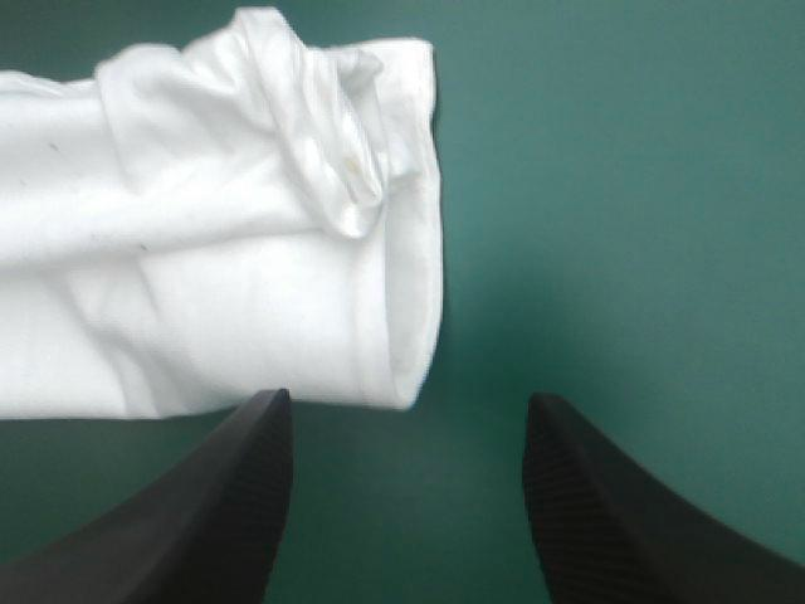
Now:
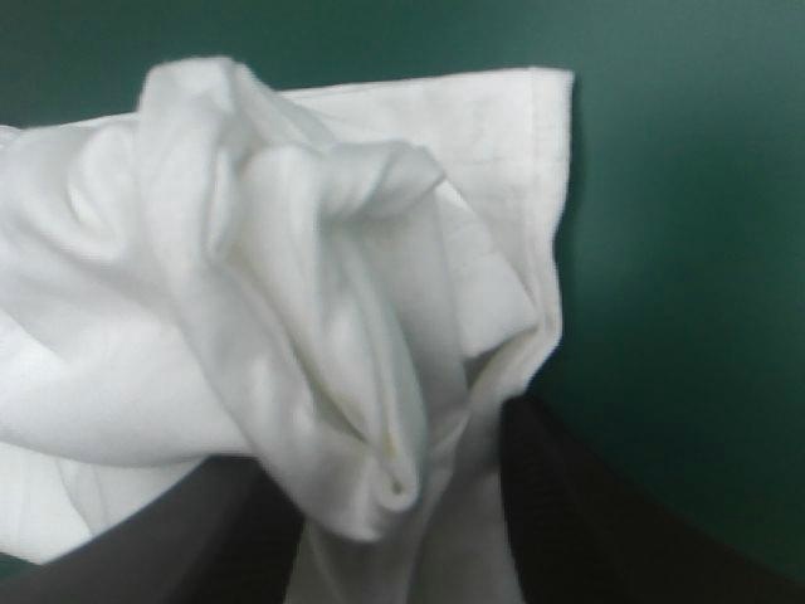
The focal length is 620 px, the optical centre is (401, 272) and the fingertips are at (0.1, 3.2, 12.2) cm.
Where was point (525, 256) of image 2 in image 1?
[416, 132]
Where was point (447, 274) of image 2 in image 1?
[381, 128]
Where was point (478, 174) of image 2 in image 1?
[389, 91]
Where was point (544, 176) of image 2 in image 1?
[424, 90]
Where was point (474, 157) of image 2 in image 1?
[387, 82]
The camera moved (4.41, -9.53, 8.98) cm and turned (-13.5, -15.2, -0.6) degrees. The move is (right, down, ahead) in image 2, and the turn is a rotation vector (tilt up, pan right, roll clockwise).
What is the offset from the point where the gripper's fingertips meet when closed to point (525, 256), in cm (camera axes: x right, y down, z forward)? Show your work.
Match in image 1: (416, 132)
Lens distortion: small
Without the rotation = (416, 132) rotated by (13.5, 15.2, 0.6) degrees = (598, -44)
Disparity in y = -44 - 256 = -300 px
Pixels from centre = -44 - 272 = -316 px
Depth = (focal length · move down - pixels from centre · move ahead) / disparity = (620 · (-9.53) - (-316) · 8.98) / (-300) = (-5908.6 - (-2837.68)) / (-300) = -3070.92 / (-300) = 10.2 cm
Right of the camera = (x - centre x) · depth / focal length = (525 - 401) · 10.2 / 620 = 2.0 cm
Down from the camera = (y - centre y) · depth / focal length = (256 - 272) · 10.2 / 620 = -0.3 cm
From the fingertips = (right, down, depth) - fingertips = (2.0, -0.3, 10.2) - (0.1, 3.2, 12.2) = (1.9, -3.5, -2.0) cm
Would the fingertips close on that exact spot? no
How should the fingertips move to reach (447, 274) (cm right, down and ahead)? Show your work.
Match in image 1: (381, 128)
Lens distortion: small
Without the rotation = (381, 128) rotated by (13.5, 15.2, 0.6) degrees = (557, -45)
Disparity in y = -45 - 274 = -319 px
Pixels from centre = -45 - 272 = -317 px
Depth = (focal length · move down - pixels from centre · move ahead) / disparity = (620 · (-9.53) - (-317) · 8.98) / (-319) = (-5908.6 - (-2846.66)) / (-319) = -3061.94 / (-319) = 9.6 cm
Right of the camera = (x - centre x) · depth / focal length = (447 - 401) · 9.6 / 620 = 0.7 cm
Down from the camera = (y - centre y) · depth / focal length = (274 - 272) · 9.6 / 620 = 0.0 cm
From the fingertips = (right, down, depth) - fingertips = (0.7, 0.0, 9.6) - (0.1, 3.2, 12.2) = (0.6, -3.2, -2.6) cm
Would the fingertips close on that exact spot? no
